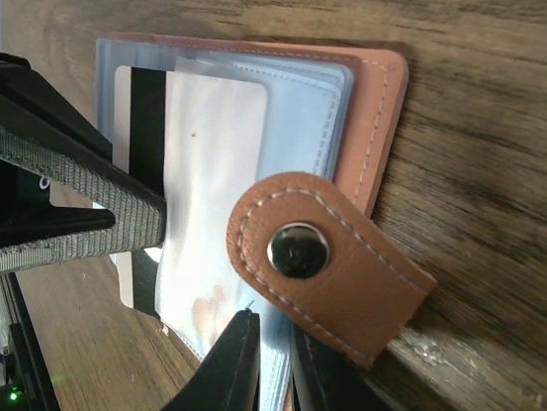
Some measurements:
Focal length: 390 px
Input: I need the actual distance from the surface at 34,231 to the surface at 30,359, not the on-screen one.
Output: About 36.6 centimetres.
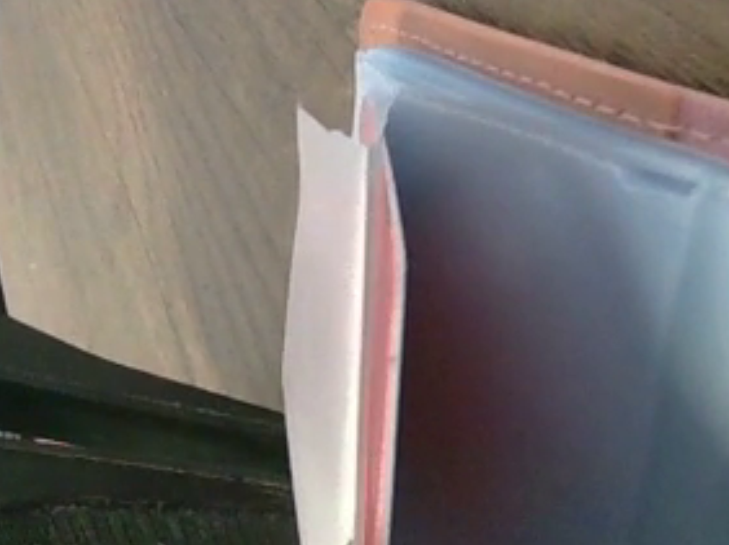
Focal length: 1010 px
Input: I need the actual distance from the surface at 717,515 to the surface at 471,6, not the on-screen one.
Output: About 6.1 centimetres.
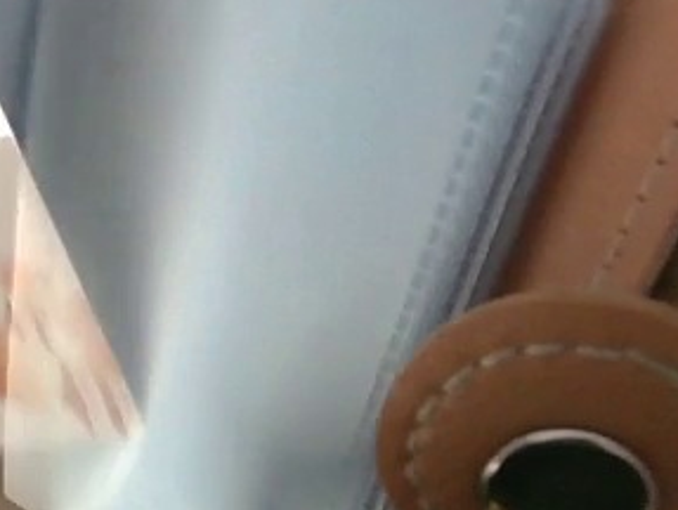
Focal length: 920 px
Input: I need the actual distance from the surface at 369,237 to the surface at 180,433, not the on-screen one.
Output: About 3.7 centimetres.
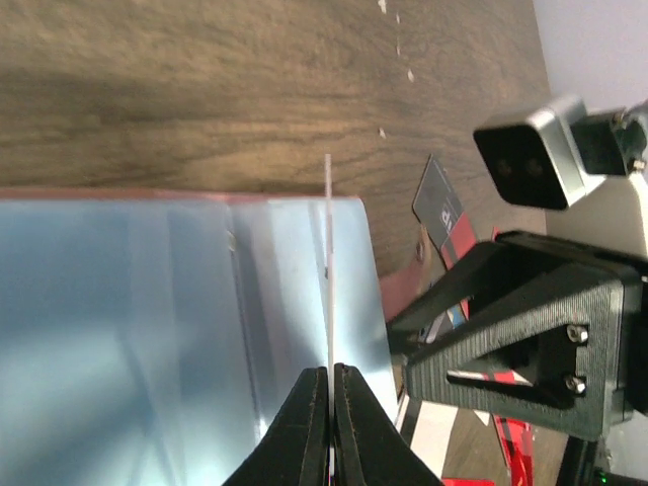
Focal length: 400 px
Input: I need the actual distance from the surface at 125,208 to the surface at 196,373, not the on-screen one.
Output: About 4.7 centimetres.
